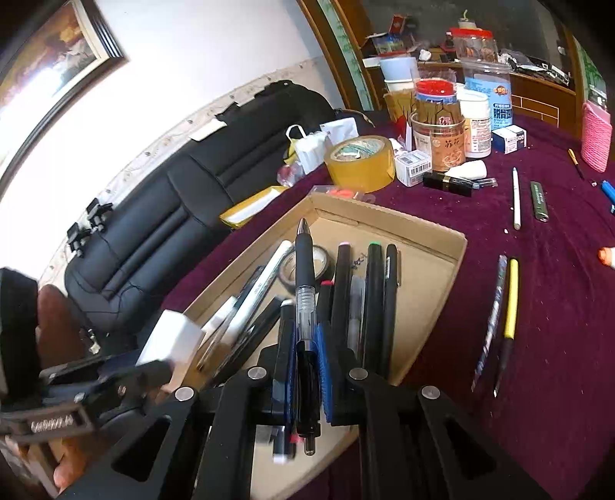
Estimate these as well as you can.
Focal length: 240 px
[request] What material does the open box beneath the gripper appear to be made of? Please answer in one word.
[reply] Cardboard
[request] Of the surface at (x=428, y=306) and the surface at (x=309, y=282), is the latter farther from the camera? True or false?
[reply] false
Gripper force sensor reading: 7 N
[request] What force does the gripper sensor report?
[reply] The gripper sensor reports a force of 7 N.
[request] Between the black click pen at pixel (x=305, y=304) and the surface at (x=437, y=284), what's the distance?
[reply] Around 142 millimeters, point to point.
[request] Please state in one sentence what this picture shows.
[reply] A gripper holds a pen above an open box of writing instruments on a cloth-covered table.
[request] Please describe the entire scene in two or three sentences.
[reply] A black gripper is positioned over an open box containing pens and markers, on a table covered with a dark purple cloth. More pens, a roll of yellow tape and several jars and containers are on the table. A black sofa stands against a white wall on the left, with part of a framed picture above it.
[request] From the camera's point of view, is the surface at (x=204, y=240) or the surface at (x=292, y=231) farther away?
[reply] The surface at (x=204, y=240) is deeper.
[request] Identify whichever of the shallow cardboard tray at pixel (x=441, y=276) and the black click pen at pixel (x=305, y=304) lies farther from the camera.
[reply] The shallow cardboard tray sits farther back.
